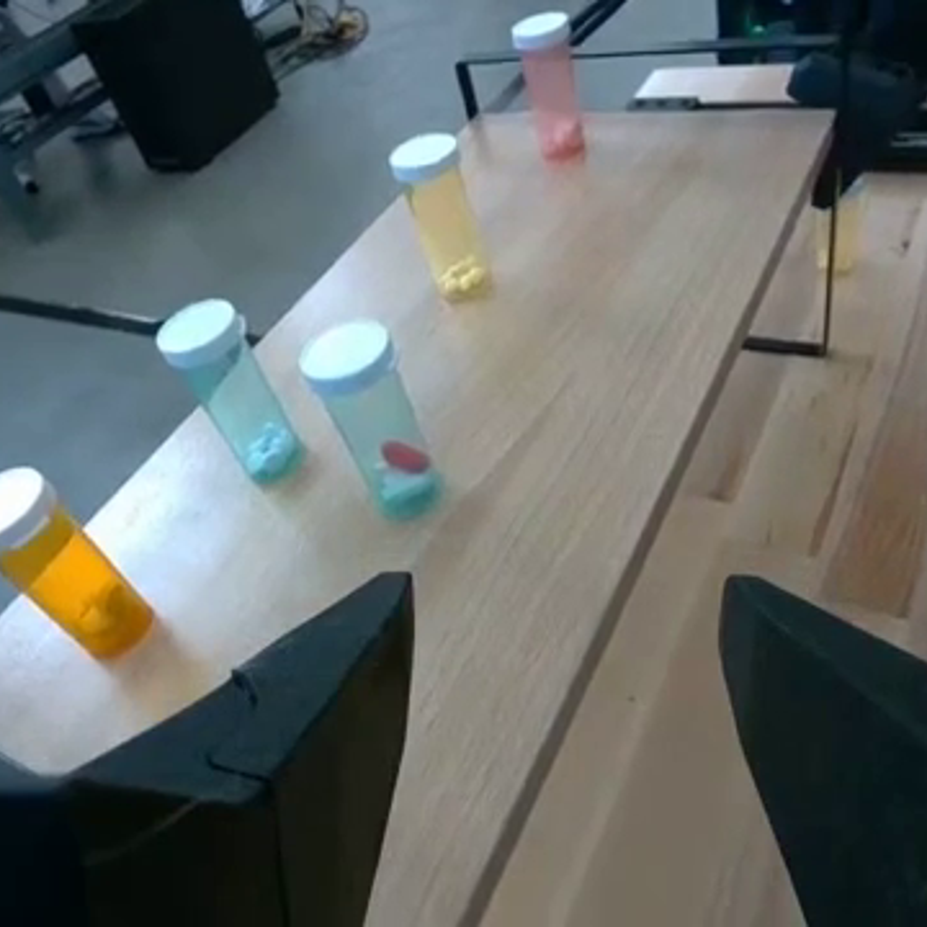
Looking from the bottom of the picture upward, is the yellow bottle at <14, 526> seen later than the pink bottle at <544, 75>? Answer: no
If the yellow bottle at <14, 526> stays put and the pink bottle at <544, 75> is nudged so they separate, which way is the pink bottle at <544, 75> nudged, right or left, as the camera sees it? Answer: right
Which way, left or right in the camera view, would the pink bottle at <544, 75> need to slide to close the horizontal gap with the white cap at <343, 361>? Answer: left
Would the pink bottle at <544, 75> lead if the yellow bottle at <14, 526> and the pink bottle at <544, 75> got reeled in toward the camera together? Answer: no
Passing an item from the spot of the yellow bottle at <14, 526> to the spot of the white cap at <343, 361>, which image direction does it move: left or right? Answer: right
A rangefinder aimed at the pink bottle at <544, 75> accidentally measured the yellow bottle at <14, 526> instead. Is the resulting reading for the pink bottle at <544, 75> too high or too low? Answer: too low
